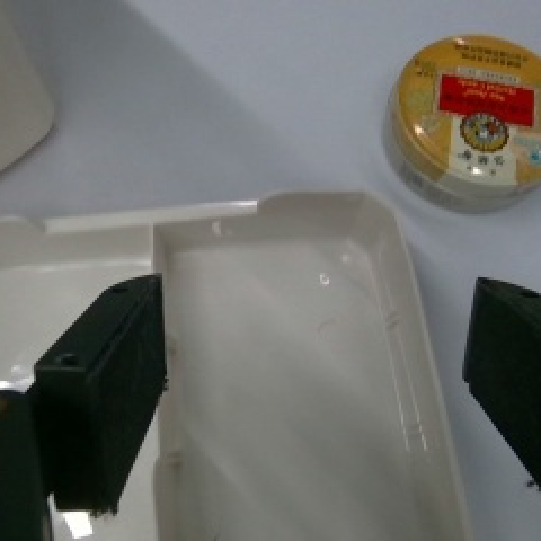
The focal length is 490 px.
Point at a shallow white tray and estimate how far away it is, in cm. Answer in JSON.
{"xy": [276, 373], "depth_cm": 17.5}
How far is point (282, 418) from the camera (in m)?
0.170
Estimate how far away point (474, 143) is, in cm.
17.7
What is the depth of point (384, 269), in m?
0.186
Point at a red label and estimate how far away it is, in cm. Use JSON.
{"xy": [488, 100], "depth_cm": 18.4}
